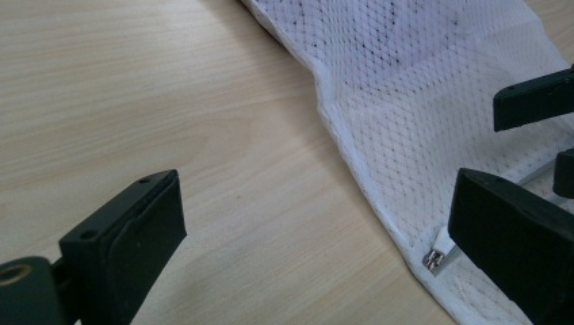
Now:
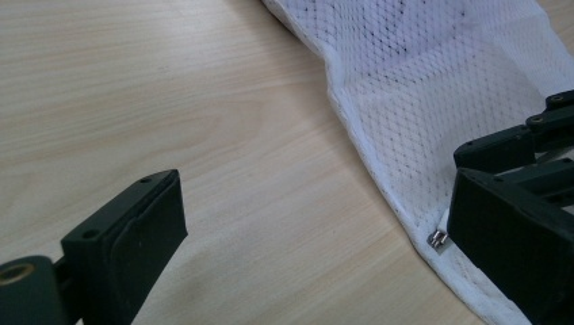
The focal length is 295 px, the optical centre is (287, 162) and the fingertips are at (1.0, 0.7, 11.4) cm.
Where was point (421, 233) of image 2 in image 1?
[416, 254]
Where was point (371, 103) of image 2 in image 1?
[363, 118]
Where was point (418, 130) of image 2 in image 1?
[412, 145]
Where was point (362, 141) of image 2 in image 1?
[353, 158]
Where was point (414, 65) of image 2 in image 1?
[407, 77]
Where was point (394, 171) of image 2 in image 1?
[387, 189]
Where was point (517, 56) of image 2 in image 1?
[511, 65]
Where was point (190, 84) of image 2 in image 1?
[176, 102]
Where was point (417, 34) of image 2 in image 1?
[409, 45]
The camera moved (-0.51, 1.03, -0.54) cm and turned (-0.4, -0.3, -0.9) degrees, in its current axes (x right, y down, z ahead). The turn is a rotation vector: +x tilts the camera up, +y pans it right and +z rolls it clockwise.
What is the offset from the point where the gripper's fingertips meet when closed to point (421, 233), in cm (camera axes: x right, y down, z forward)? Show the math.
Match in image 1: (416, 254)
Lens distortion: small
Corrected for the turn = (416, 254) rotated by (0.4, 0.3, 0.9) degrees = (416, 254)
Parallax in y = 254 - 233 = 21 px
Pixels from centre = 254 - 162 = 92 px
Depth = (focal length * move down - pixels from centre * move ahead) / parallax = (295 * 1.03 - 92 * (-0.54)) / 21 = (303.85 - (-49.68)) / 21 = 353.53 / 21 = 16.8 cm
Right of the camera = (x - centre x) * depth / focal length = (421 - 287) * 16.8 / 295 = 7.6 cm
Down from the camera = (y - centre y) * depth / focal length = (233 - 162) * 16.8 / 295 = 4.0 cm
From the fingertips = (right, down, depth) - fingertips = (7.6, 4.0, 16.8) - (1.0, 0.7, 11.4) = (6.6, 3.3, 5.4) cm
Is that point where the fingertips would close? no
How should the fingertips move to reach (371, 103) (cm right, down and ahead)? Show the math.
Match in image 1: (363, 118)
Lens distortion: small
Corrected for the turn = (363, 118) rotated by (0.4, 0.3, 0.9) degrees = (365, 117)
Parallax in y = 117 - 103 = 14 px
Pixels from centre = 117 - 162 = -45 px
Depth = (focal length * move down - pixels from centre * move ahead) / parallax = (295 * 1.03 - (-45) * (-0.54)) / 14 = (303.85 - 24.3) / 14 = 279.55 / 14 = 20.0 cm
Right of the camera = (x - centre x) * depth / focal length = (371 - 287) * 20.0 / 295 = 5.7 cm
Down from the camera = (y - centre y) * depth / focal length = (103 - 162) * 20.0 / 295 = -4.0 cm
From the fingertips = (right, down, depth) - fingertips = (5.7, -4.0, 20.0) - (1.0, 0.7, 11.4) = (4.7, -4.7, 8.6) cm
Is that point where the fingertips would close? no
